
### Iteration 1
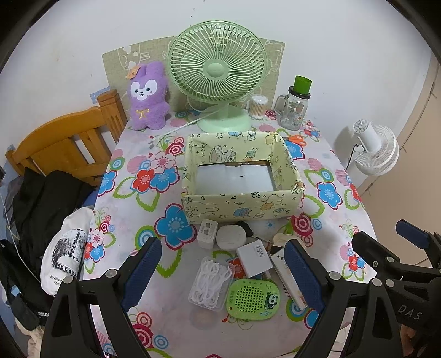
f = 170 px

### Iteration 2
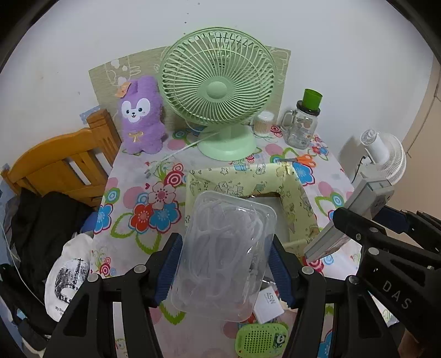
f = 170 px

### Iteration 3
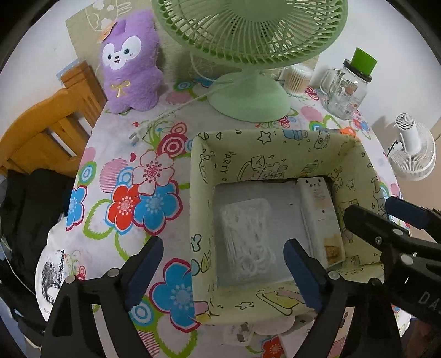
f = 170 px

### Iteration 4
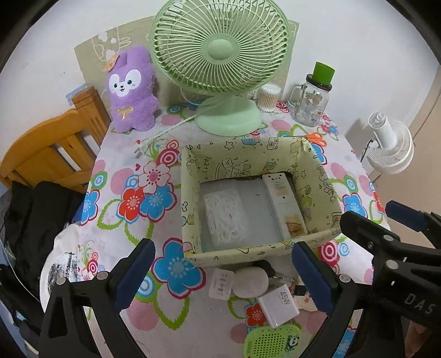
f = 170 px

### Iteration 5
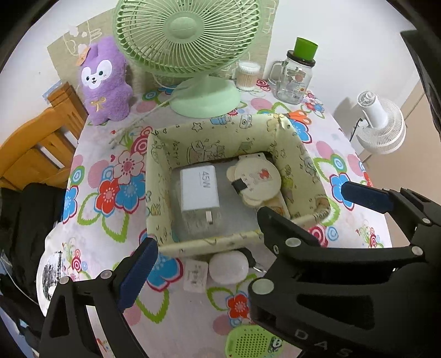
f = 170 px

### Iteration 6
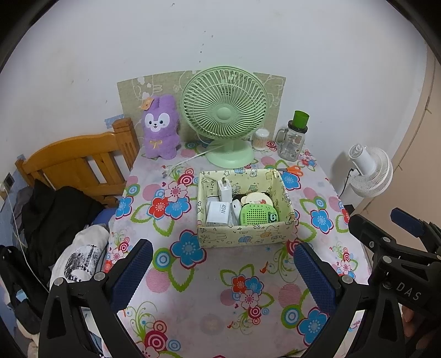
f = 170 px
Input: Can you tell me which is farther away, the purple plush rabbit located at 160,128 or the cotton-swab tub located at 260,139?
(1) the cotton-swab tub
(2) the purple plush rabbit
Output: (1)
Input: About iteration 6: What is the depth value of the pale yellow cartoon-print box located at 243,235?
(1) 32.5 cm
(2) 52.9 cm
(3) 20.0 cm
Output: (1)
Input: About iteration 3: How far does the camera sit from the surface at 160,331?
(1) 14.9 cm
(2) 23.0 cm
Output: (1)
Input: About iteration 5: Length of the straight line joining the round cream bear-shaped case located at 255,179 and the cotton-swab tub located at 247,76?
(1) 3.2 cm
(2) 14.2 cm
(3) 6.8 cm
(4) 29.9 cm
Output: (4)
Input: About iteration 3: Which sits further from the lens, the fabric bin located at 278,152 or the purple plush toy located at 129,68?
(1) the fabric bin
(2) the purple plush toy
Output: (2)
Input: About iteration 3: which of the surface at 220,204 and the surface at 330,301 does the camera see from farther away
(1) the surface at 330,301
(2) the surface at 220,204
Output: (2)
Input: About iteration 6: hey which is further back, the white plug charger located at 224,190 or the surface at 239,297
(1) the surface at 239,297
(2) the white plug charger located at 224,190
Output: (2)
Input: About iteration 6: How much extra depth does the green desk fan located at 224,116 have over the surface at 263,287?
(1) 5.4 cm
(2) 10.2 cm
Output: (1)
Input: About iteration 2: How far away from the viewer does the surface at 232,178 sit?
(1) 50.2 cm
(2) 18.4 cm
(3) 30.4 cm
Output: (3)
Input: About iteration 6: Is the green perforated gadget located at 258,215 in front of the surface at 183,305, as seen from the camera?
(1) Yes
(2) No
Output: (2)
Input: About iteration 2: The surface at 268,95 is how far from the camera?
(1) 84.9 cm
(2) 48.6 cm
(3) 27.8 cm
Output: (3)
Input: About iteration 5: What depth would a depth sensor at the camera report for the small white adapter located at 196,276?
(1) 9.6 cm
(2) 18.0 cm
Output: (2)
